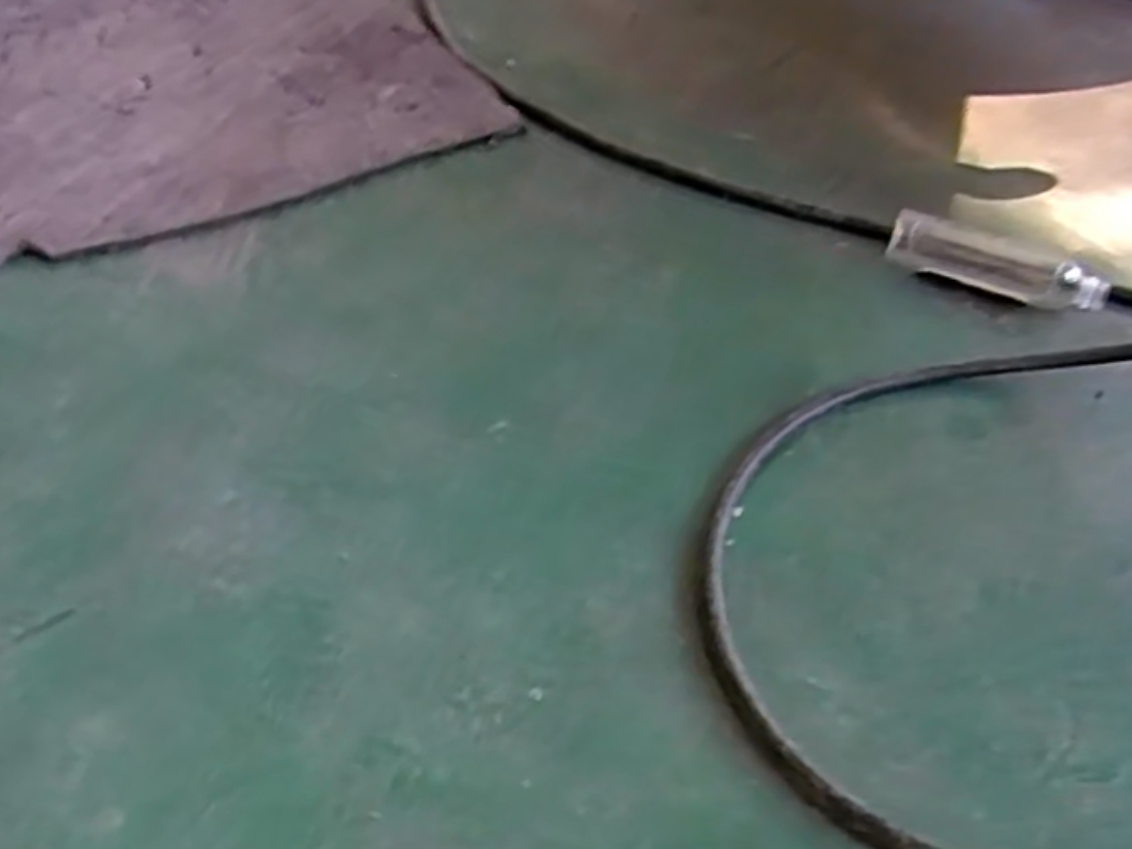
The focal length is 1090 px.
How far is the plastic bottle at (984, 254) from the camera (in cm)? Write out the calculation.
Edge pixels: (892, 232), (1107, 297)
Physical size ~ 21.2 cm
Size in pixels = sqrt((1107 - 892)**2 + (297 - 232)**2) = 225 px
Distance = focal length * physical size / size in pixels = 1090 * 21.2 / 225 = 102.7 cm
